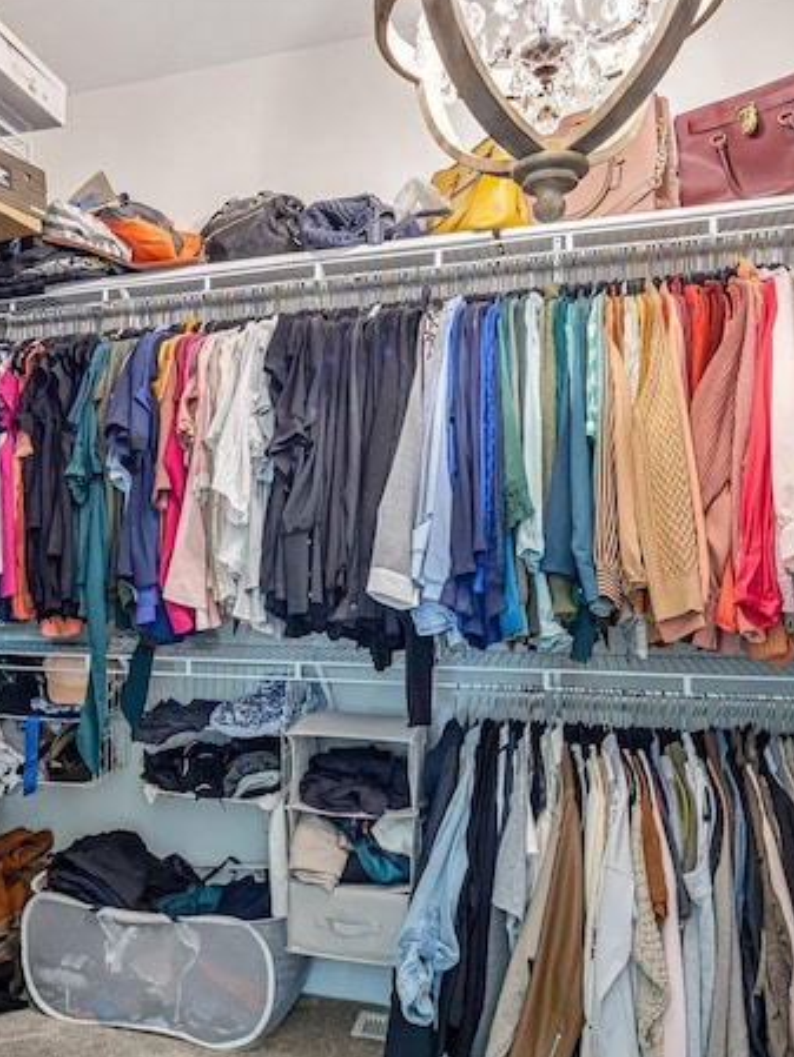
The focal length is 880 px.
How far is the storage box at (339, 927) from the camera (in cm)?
218.4
